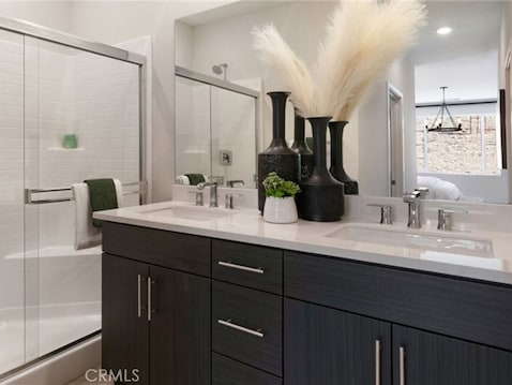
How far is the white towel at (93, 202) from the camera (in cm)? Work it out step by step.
Edge pixels: (97, 178), (96, 246)
True size ≈ 36.5 cm
Size in the image = √((97 − 96)² + (246 − 178)²) = 68 px
Focal length ≈ 390 px
Distance from the camera = focal length × true size ÷ size in the image = 390 × 36.5 ÷ 68 = 209.3 cm
